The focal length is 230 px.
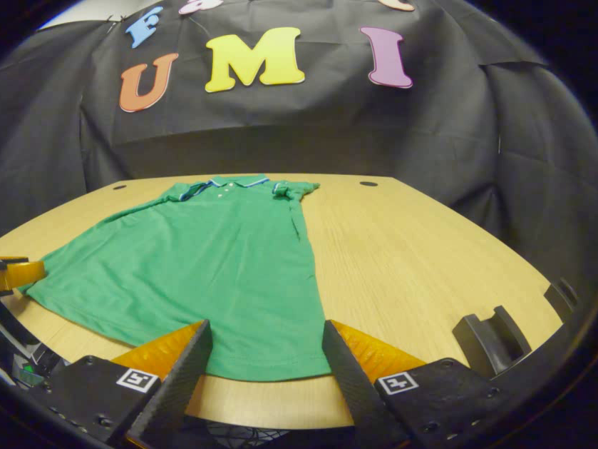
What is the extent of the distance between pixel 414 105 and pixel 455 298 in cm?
69.5

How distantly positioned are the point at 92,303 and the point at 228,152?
2.211ft

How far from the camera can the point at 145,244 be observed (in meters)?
0.27

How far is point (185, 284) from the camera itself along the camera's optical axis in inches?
7.86

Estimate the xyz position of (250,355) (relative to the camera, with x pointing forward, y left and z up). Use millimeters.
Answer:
(130, 30, -103)

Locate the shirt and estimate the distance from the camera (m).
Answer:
[212,258], 0.251 m

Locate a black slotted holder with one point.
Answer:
(487, 330)

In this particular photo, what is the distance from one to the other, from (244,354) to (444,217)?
1.417 feet

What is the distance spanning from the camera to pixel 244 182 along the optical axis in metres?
0.58

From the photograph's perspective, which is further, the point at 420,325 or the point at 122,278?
the point at 122,278

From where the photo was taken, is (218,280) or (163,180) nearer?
(218,280)

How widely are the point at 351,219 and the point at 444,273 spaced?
0.624 feet

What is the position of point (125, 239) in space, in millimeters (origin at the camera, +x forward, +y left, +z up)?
(274, 263, -25)

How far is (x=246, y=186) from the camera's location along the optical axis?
1.817ft

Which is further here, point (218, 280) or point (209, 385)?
point (218, 280)

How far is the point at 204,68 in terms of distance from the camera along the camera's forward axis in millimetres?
580

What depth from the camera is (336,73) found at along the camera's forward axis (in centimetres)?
56.0

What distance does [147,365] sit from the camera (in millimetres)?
71

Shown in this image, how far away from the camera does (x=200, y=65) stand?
22.61 inches
